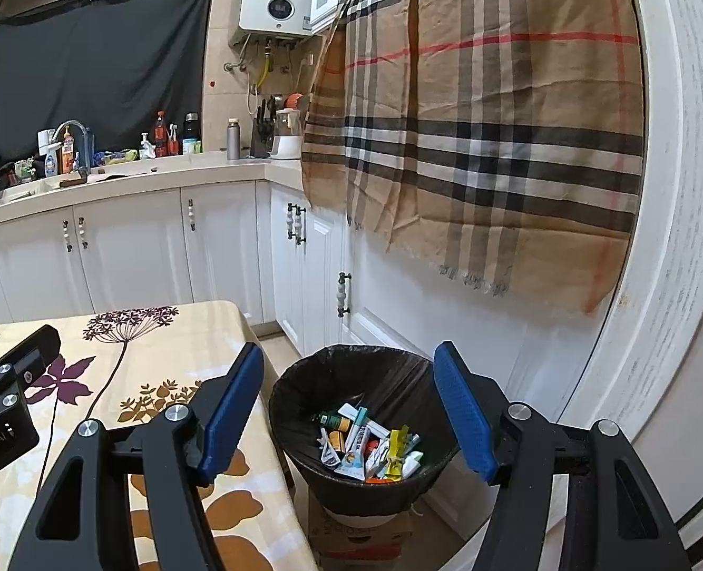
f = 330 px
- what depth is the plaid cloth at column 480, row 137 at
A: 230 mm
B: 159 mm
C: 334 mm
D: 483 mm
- C
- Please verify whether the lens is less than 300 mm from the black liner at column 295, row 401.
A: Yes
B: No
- B
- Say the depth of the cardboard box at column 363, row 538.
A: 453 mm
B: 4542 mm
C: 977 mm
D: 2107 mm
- A
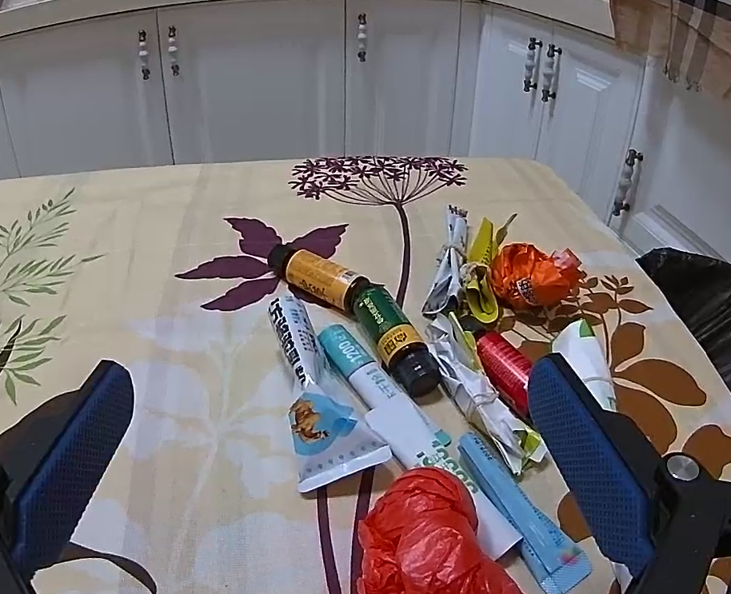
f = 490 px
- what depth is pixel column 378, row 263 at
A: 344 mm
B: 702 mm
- A
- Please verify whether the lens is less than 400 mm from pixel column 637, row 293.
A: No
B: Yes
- B
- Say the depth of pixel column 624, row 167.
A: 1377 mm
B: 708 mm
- B
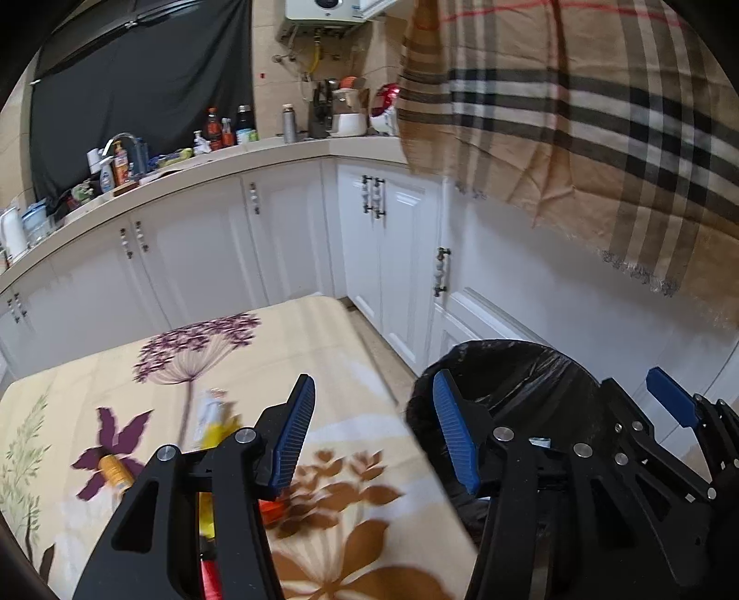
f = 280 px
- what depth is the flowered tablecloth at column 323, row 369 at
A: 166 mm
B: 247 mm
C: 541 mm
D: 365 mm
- B
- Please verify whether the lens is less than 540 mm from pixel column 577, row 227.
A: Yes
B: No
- A
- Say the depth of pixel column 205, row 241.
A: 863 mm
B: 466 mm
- A
